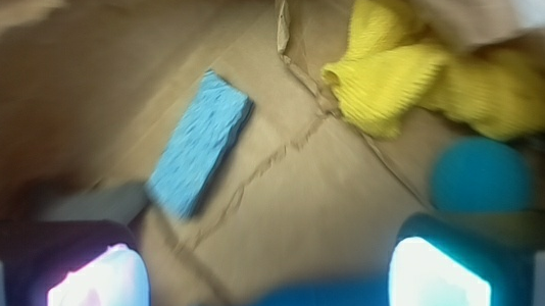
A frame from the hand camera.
**Question:** If the image were flipped only top to bottom, which side of the blue sponge at (198, 144) would the teal ball at (481, 175) be on, right or left?
**Answer:** right

**Question:** An instruction says 'move ___ from the teal ball at (481, 175) to reach the blue sponge at (198, 144)' in the camera's view. Which word would make it wrong, right or left?
**Answer:** right

**Question:** Suppose the image is cut down the middle and the two halves trade places. Would the part of the yellow cloth at (428, 80) then sit in the left-hand half?
**Answer:** yes

**Question:** In a left-right mirrored copy of this photo, which side shows the yellow cloth at (428, 80), right or left?
**Answer:** left

